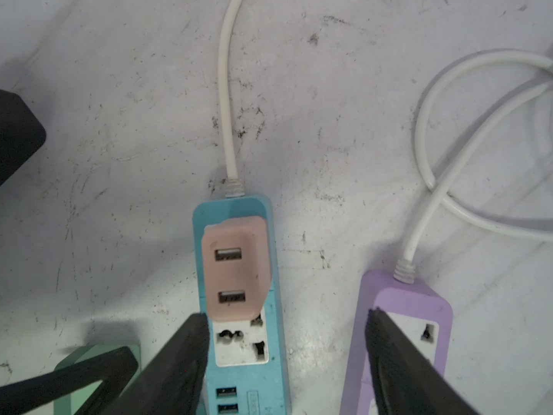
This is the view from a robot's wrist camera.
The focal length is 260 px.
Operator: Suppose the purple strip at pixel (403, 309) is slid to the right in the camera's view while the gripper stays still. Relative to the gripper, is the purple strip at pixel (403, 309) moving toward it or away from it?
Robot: Away from it.
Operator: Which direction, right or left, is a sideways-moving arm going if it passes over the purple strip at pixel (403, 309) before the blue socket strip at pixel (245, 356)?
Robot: Left.
